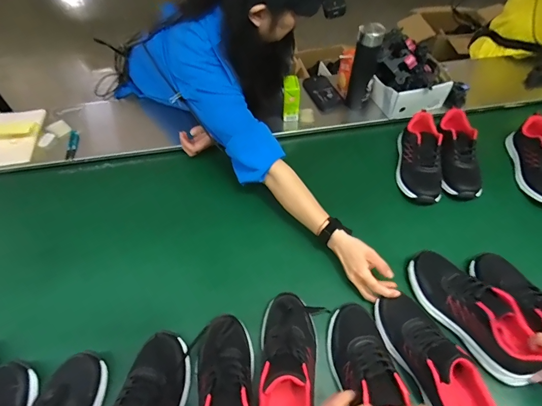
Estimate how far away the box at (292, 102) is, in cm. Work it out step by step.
Edges: (292, 74), (291, 129)
True span ≈ 15.4 cm
Apparent span = sqrt((292 - 291)^2 + (129 - 74)^2) = 55 px
Focal length ≈ 350 px
Distance = focal length * true span / apparent span = 350 * 15.4 / 55 = 98.0 cm
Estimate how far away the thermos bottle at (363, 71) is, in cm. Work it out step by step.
Edges: (373, 22), (356, 109)
True span ≈ 24.4 cm
Apparent span = sqrt((373 - 356)^2 + (109 - 22)^2) = 89 px
Distance = focal length * true span / apparent span = 350 * 24.4 / 89 = 96.0 cm
